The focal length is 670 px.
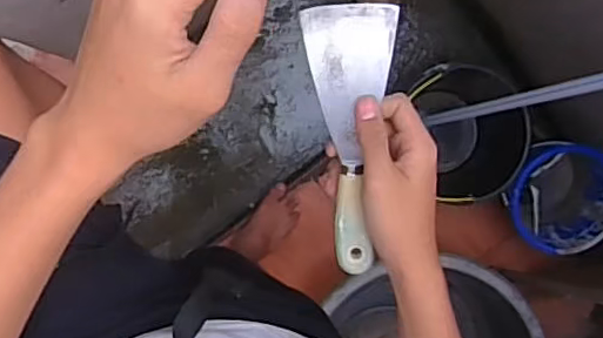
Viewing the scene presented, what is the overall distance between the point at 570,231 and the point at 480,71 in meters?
0.415

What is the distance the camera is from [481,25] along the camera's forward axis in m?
1.574

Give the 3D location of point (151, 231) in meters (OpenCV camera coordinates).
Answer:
(-0.352, 0.147, 1.559)

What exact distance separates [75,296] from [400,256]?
0.316 meters

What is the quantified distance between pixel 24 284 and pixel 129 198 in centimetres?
119.1

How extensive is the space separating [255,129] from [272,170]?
107mm

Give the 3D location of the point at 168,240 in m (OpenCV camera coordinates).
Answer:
(-0.315, 0.169, 1.580)

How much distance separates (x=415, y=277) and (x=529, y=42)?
3.426 feet

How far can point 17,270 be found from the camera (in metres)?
0.333

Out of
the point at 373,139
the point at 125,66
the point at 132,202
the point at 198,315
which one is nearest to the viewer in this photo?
the point at 125,66

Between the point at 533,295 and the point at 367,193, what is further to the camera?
the point at 533,295

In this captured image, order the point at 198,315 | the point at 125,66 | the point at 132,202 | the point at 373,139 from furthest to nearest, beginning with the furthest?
the point at 132,202, the point at 198,315, the point at 373,139, the point at 125,66

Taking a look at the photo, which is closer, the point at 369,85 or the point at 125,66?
the point at 125,66

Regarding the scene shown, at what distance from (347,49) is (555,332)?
4.445 feet

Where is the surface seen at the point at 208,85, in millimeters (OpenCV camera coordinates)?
(-41, -37, 292)

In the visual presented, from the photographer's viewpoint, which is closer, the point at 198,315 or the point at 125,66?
the point at 125,66

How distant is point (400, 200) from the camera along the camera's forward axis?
1.597ft

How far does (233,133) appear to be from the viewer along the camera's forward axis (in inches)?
61.41

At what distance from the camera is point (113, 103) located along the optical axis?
29.9cm

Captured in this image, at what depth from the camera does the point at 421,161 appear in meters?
0.493

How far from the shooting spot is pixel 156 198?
1538 mm

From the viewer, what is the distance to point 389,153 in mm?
499

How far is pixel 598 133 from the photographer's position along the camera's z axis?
146.0 cm
